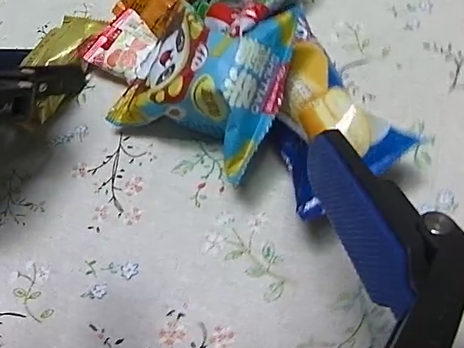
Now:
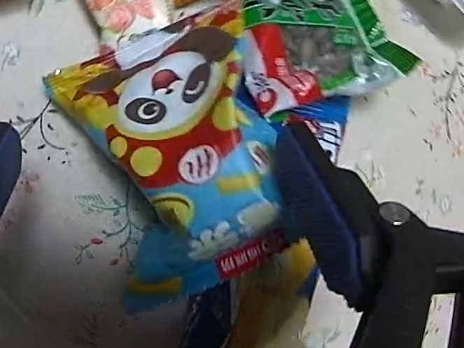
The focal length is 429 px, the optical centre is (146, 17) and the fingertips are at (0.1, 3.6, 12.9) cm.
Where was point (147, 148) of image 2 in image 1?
[173, 82]
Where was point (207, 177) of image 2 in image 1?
[205, 57]
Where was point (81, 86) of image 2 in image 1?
[128, 102]
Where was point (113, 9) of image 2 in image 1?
[122, 59]
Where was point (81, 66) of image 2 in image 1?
[123, 97]
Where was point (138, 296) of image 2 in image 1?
[238, 174]
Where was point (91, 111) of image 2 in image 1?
[139, 103]
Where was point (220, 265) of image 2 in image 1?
[262, 107]
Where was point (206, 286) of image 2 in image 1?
[268, 129]
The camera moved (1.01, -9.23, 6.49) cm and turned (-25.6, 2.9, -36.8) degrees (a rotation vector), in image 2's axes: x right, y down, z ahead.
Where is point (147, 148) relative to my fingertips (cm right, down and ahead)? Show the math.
Same point in image 1: (173, 82)
Lens distortion: small
Without the rotation = (173, 82) rotated by (25.6, -2.9, 36.8) degrees = (169, -104)
Disparity in y = -104 - 148 = -252 px
Pixels from centre = -104 - 17 = -121 px
Depth = (focal length * move down - pixels from centre * move ahead) / disparity = (429 * (-9.23) - (-121) * 6.49) / (-252) = (-3959.67 - (-785.29)) / (-252) = -3174.38 / (-252) = 12.6 cm
Right of the camera ≈ 0.0 cm
Down from the camera ≈ 4.0 cm
Offset = (right, down, depth) - fingertips = (0.0, 4.0, 12.6) - (0.1, 3.6, 12.9) = (-0.1, 0.4, -0.3) cm
Between the fingers? yes
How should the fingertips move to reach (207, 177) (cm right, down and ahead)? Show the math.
Same point in image 1: (205, 57)
Lens distortion: large, but it has little effect on this depth
Without the rotation = (205, 57) rotated by (25.6, -2.9, 36.8) degrees = (211, -105)
Disparity in y = -105 - 177 = -282 px
Pixels from centre = -105 - 17 = -122 px
Depth = (focal length * move down - pixels from centre * move ahead) / disparity = (429 * (-9.23) - (-122) * 6.49) / (-282) = (-3959.67 - (-791.78)) / (-282) = -3167.89 / (-282) = 11.2 cm
Right of the camera ≈ 1.7 cm
Down from the camera ≈ 4.4 cm
Offset = (right, down, depth) - fingertips = (1.7, 4.4, 11.2) - (0.1, 3.6, 12.9) = (1.6, 0.8, -1.7) cm
Between the fingers? yes
